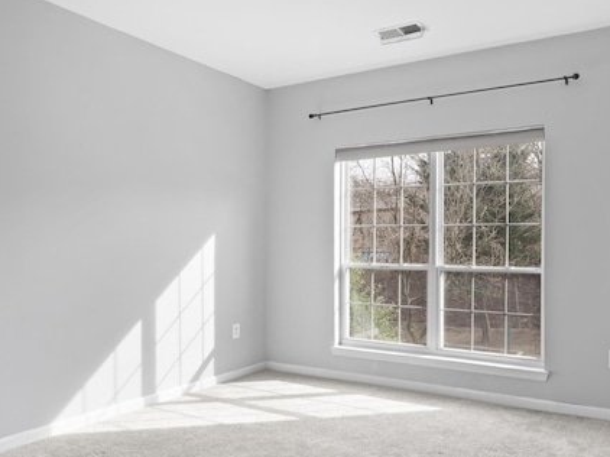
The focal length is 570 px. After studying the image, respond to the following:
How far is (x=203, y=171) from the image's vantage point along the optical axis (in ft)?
14.9

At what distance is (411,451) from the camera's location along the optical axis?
3028 millimetres

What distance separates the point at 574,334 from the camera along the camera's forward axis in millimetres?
3653

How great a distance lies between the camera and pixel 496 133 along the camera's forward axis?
400 cm

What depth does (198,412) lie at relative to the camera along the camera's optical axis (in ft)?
12.7

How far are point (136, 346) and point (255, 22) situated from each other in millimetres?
2286

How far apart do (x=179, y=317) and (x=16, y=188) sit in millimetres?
1492

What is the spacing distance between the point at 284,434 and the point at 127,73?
8.42 ft

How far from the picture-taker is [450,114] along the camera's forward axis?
420 centimetres

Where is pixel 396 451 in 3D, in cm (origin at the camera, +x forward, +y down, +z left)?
(303, 122, -50)

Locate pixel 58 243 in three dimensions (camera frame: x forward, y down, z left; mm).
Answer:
(3522, 96, 1457)

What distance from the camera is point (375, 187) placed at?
4726 mm

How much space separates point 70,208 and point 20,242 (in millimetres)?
371

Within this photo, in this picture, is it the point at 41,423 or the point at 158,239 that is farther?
the point at 158,239

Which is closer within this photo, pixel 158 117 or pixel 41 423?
pixel 41 423

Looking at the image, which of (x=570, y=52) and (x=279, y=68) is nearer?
(x=570, y=52)

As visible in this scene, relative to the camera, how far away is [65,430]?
348cm

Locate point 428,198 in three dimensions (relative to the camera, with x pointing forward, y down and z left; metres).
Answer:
(4.39, -0.23, -0.96)

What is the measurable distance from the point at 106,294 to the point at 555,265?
2.97 metres

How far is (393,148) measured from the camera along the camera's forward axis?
176 inches

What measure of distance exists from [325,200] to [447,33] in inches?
65.4
